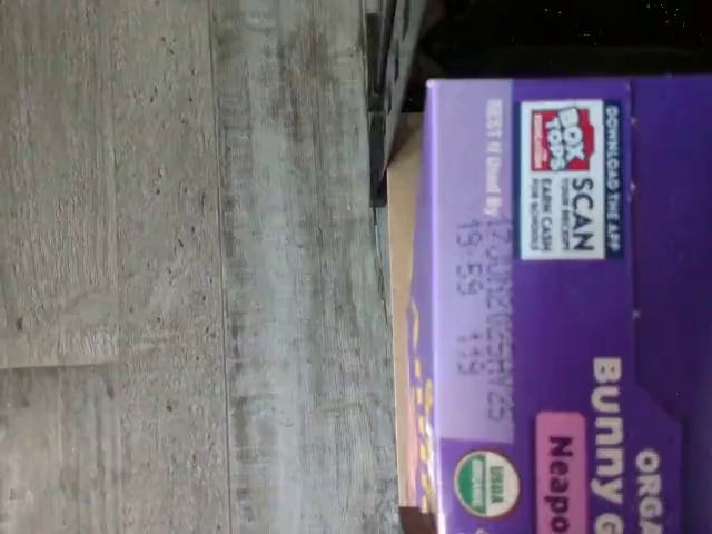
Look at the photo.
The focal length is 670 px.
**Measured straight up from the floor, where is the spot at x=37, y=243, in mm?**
0

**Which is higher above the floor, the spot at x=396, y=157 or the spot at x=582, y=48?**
spot at x=582, y=48

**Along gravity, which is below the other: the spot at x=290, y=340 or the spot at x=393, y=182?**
spot at x=290, y=340

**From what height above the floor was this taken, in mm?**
375

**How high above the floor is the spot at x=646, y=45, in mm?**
134

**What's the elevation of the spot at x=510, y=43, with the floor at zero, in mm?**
135

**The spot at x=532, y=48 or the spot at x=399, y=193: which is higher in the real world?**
spot at x=532, y=48

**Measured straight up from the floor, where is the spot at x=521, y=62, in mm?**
132

